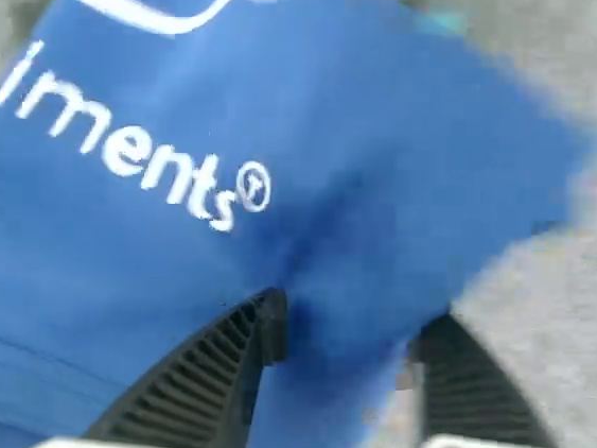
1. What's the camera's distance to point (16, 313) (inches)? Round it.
Approx. 6in
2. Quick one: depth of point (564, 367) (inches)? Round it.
Approx. 11in
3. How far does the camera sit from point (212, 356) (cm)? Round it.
Approx. 10cm
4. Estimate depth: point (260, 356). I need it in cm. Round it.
Approx. 12cm
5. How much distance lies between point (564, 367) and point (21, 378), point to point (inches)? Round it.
Approx. 11in
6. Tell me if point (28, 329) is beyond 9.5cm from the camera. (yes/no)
Yes
